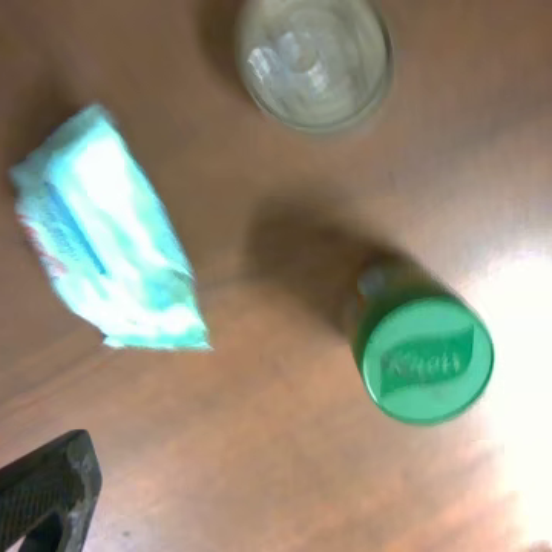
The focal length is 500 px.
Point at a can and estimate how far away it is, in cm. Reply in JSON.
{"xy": [420, 336], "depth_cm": 23.3}
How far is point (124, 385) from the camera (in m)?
0.308
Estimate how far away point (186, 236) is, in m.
0.290
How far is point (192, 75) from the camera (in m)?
0.268
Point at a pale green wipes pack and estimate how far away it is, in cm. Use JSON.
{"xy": [89, 207], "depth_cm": 23.8}
